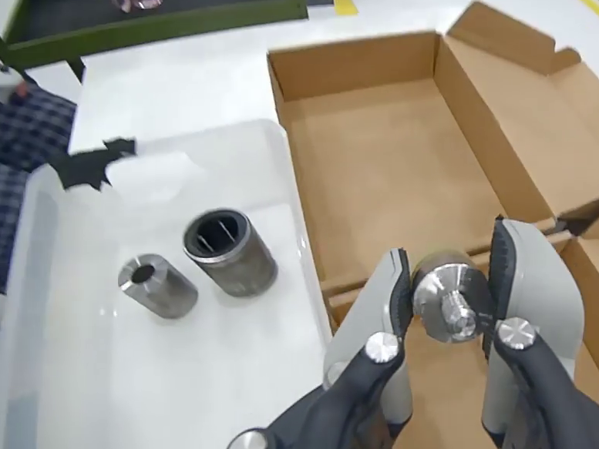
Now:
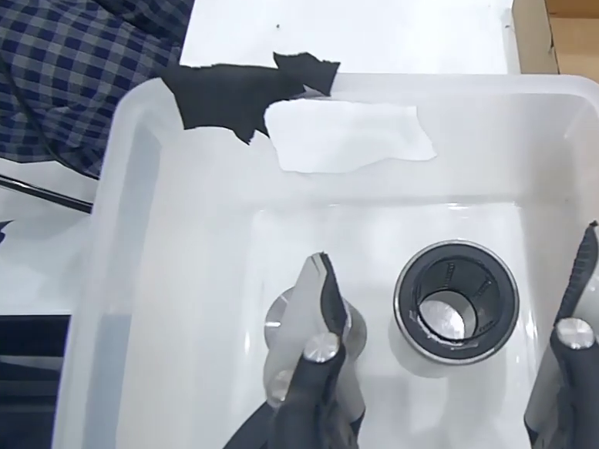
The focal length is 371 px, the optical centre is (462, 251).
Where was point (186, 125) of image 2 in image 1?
[65, 187]
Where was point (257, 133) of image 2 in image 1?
[103, 183]
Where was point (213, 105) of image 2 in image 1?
[77, 173]
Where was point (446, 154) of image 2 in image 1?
[220, 177]
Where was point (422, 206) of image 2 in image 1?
hidden
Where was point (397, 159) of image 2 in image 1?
[192, 186]
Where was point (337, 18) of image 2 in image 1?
[167, 128]
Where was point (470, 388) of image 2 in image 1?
[266, 307]
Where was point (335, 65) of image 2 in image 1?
[133, 140]
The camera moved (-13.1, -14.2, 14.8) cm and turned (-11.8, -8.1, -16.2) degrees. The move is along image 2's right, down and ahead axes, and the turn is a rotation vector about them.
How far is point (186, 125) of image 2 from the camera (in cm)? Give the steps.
Match in image 1: (65, 187)
Lens distortion: too large to triangulate
Depth: about 15.5 cm
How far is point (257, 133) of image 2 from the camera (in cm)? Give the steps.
Match in image 1: (103, 183)
Lens distortion: too large to triangulate
Depth: about 16.4 cm
